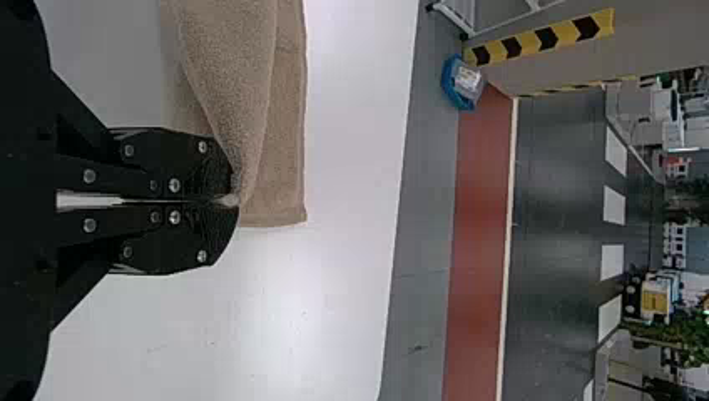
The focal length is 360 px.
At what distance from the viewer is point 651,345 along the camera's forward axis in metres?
6.70

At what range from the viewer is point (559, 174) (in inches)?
152.68

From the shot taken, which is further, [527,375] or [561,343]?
[561,343]

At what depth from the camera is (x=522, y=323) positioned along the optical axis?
124.32 inches

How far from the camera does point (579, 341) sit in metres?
4.63

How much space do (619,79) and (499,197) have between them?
1075 mm

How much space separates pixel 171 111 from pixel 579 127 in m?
5.12

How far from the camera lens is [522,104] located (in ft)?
10.05

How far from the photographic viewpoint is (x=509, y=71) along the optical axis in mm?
2351

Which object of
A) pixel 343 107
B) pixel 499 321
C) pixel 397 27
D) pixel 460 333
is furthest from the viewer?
pixel 499 321

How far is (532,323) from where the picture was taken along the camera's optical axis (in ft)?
10.98

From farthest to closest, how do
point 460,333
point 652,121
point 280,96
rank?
point 652,121 > point 460,333 > point 280,96

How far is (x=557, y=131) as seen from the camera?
3.82 metres

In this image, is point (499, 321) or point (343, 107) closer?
point (343, 107)

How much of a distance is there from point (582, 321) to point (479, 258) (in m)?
3.32

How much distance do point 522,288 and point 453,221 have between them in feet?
4.52

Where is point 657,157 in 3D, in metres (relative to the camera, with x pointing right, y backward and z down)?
(8.395, -10.129, -1.159)

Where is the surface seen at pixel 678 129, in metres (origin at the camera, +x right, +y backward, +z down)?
(6.828, -7.725, -1.494)

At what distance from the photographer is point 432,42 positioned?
2049mm

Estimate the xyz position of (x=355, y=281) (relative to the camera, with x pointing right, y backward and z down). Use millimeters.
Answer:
(-6, -487, 111)

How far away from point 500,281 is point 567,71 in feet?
5.10

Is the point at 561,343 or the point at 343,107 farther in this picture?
the point at 561,343

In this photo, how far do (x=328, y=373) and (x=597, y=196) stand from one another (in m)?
5.93
